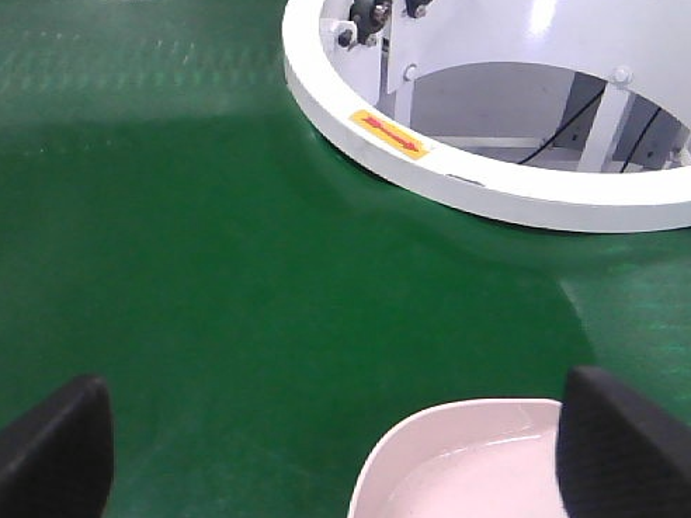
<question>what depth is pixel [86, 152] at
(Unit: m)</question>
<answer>Roughly 0.635 meters from the viewpoint.</answer>
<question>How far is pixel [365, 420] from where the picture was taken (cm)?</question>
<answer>Around 45.5 centimeters.</answer>
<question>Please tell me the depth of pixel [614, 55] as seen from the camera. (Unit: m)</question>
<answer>Pixel [614, 55] sits about 1.035 meters away.</answer>
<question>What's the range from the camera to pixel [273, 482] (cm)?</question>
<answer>Estimated at 42.4 centimeters.</answer>
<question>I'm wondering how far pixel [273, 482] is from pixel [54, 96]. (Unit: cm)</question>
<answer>Around 47.5 centimeters.</answer>
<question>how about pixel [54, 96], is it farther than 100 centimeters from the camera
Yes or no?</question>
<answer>no</answer>
